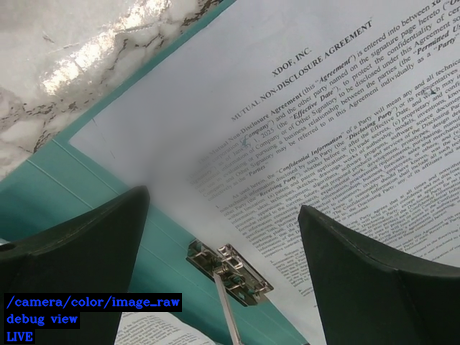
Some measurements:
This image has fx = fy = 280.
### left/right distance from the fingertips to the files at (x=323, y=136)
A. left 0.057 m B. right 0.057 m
B

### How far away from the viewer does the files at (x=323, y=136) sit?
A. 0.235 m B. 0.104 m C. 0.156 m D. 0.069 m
C

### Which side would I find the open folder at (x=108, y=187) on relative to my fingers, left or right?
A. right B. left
B

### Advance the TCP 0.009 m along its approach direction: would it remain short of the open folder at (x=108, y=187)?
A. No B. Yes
B

